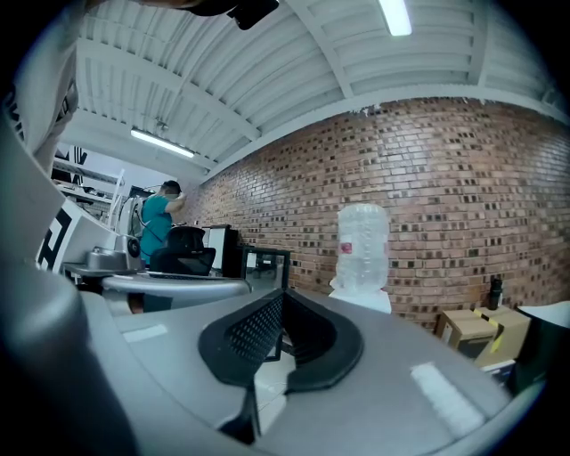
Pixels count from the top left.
<question>Let me know the depth of the bottle located at (362, 249). Tell me briefly.</question>
<answer>Roughly 54.6 centimetres.</answer>
<question>I want to know how far pixel (341, 148) is from the bottle located at (362, 249). Answer in a sentence.</question>
<answer>That's roughly 96.1 centimetres.</answer>
<question>Report the depth value at pixel (282, 122). Answer in a sentence.</question>
<answer>The depth is 164.1 centimetres.</answer>
<question>what depth is pixel (286, 127) at
Tell me briefly.</question>
<answer>153.1 centimetres, roughly.</answer>
<question>Does pixel (381, 178) lie farther from the camera than pixel (293, 283)? (yes/no)</question>
<answer>no</answer>
<question>Please estimate how far pixel (231, 157) lies from pixel (282, 122). Tell me briefly.</question>
<answer>120.5 centimetres or so.</answer>
